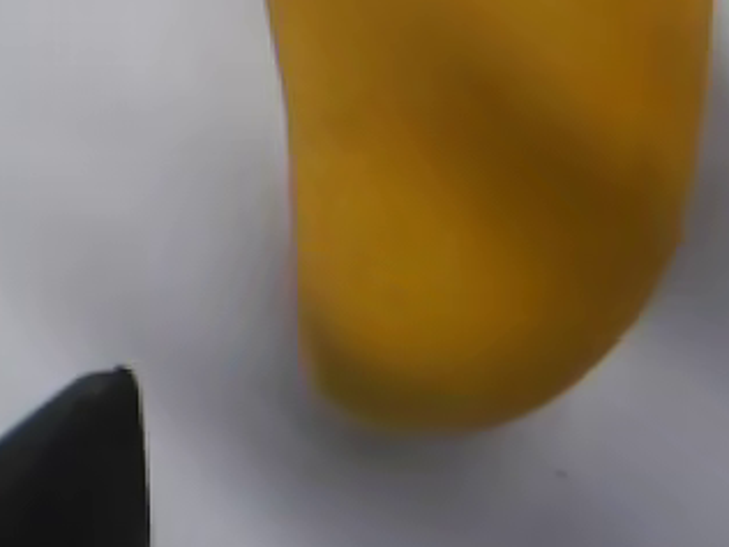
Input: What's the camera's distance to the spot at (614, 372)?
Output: 19.9 centimeters
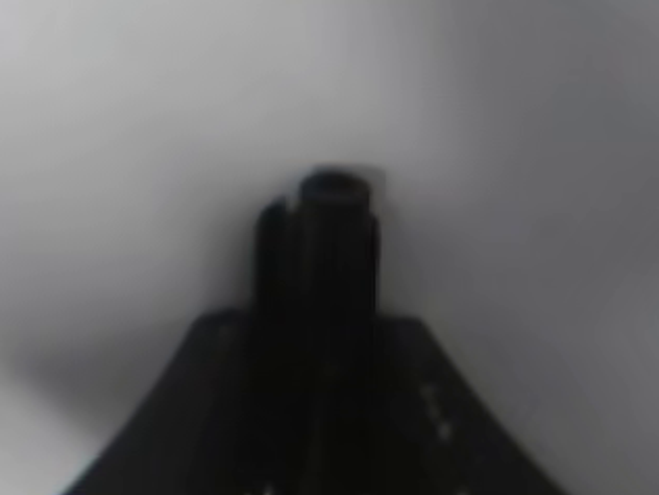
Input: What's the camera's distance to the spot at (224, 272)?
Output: 11.5 centimeters
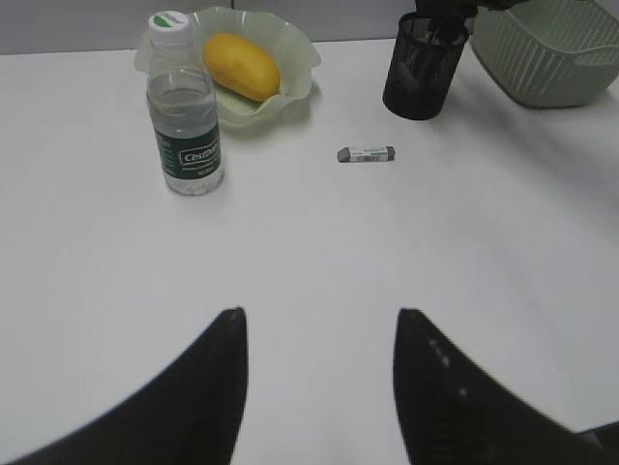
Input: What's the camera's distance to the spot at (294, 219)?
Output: 47.5 centimeters
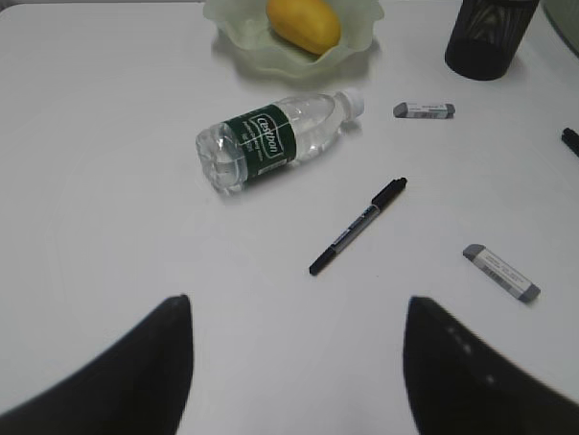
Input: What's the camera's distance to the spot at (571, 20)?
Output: 60.8 centimeters
